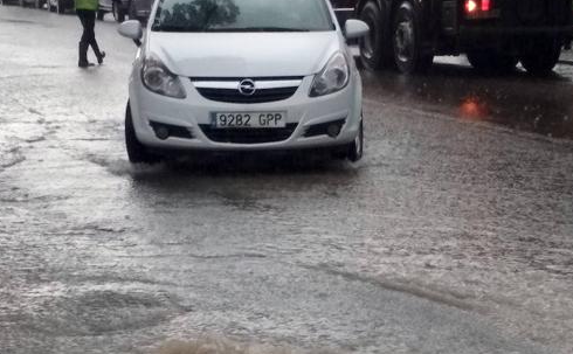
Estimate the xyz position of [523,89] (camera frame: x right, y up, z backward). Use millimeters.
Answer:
(3319, 1229, -16685)

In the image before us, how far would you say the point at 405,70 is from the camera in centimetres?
1927

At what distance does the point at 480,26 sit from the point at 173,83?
30.7 feet

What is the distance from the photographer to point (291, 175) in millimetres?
9149

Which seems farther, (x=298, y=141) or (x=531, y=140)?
(x=531, y=140)

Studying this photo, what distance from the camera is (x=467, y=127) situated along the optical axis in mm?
12189

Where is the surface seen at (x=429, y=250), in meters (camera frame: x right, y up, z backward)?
(0.81, -0.42, -6.72)

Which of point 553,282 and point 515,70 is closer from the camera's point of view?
point 553,282

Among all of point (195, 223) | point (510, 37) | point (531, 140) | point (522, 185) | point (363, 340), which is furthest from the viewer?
point (510, 37)

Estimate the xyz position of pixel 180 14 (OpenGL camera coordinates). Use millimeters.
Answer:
(-906, 1392, -10174)

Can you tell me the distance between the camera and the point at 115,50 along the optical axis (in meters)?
23.9

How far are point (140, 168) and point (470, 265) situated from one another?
386 centimetres

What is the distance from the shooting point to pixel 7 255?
6704 millimetres

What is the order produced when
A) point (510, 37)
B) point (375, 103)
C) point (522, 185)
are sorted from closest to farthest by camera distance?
point (522, 185) < point (375, 103) < point (510, 37)

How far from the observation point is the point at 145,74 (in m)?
9.23

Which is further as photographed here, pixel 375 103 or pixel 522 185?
pixel 375 103

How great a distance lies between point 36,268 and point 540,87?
1190 centimetres

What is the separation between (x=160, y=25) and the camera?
1006cm

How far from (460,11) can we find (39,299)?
41.8ft

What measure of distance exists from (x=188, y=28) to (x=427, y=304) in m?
4.93

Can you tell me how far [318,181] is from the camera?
8.92m

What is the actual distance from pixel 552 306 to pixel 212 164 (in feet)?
15.1

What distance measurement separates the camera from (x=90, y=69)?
19.1 meters
